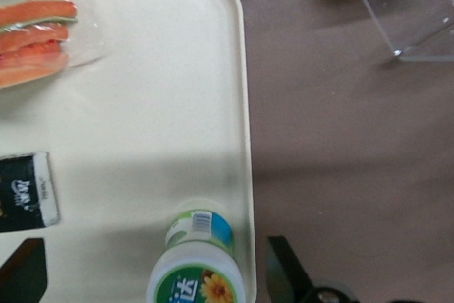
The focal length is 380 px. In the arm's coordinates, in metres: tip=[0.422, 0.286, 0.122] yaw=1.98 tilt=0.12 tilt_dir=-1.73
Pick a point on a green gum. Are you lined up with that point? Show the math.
Green gum: pixel (196, 290)
Spot straight below the gripper: (188, 169)
Offset right in the image ≈ 0.010 m
Offset up in the image ≈ -0.049 m
Image right, in the arm's axes = (cos(yaw), sin(yaw)) = (cos(1.98), sin(1.98)) = (-0.398, 0.917)
Image up, in the arm's axes = (-sin(yaw), cos(yaw)) = (-0.917, -0.398)
Move = offset right × image right + offset up × image up = 0.010 × (-0.398, 0.917) + (-0.049) × (-0.917, -0.398) = (0.041, 0.029) m
Goal = tip + move = (0.422, 0.286) + (0.041, 0.029) = (0.463, 0.315) m
Distance to move = √(0.041² + 0.029²) = 0.050 m
Lined up (within 0.02 m)? 0.050 ≥ 0.02, so no
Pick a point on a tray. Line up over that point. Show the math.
Tray: pixel (159, 121)
Spot straight below the gripper: (188, 169)
Offset right in the image ≈ -0.021 m
Offset up in the image ≈ 0.036 m
Image right, in the arm's axes = (cos(yaw), sin(yaw)) = (cos(1.98), sin(1.98)) = (-0.398, 0.917)
Image up, in the arm's axes = (-sin(yaw), cos(yaw)) = (-0.917, -0.398)
Move = offset right × image right + offset up × image up = -0.021 × (-0.398, 0.917) + 0.036 × (-0.917, -0.398) = (-0.025, -0.034) m
Goal = tip + move = (0.422, 0.286) + (-0.025, -0.034) = (0.397, 0.252) m
Distance to move = √((-0.025)² + (-0.034)²) = 0.042 m
Lined up to begin with (within 0.02 m)? 0.042 ≥ 0.02, so no
